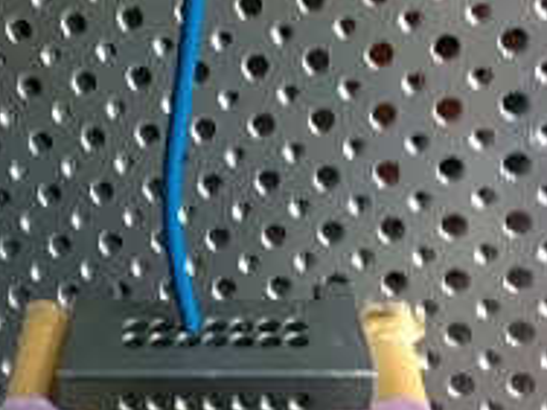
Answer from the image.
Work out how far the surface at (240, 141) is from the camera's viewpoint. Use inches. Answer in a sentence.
The range from the camera to the surface at (240, 141) is 11.7 inches.

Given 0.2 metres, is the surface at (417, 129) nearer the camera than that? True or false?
false

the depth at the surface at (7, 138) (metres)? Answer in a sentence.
The surface at (7, 138) lies at roughly 0.307 metres from the camera.

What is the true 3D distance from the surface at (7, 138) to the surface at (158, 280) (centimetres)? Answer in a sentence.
The actual distance between the surface at (7, 138) and the surface at (158, 280) is close to 7.5 centimetres.

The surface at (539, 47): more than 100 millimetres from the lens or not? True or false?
true

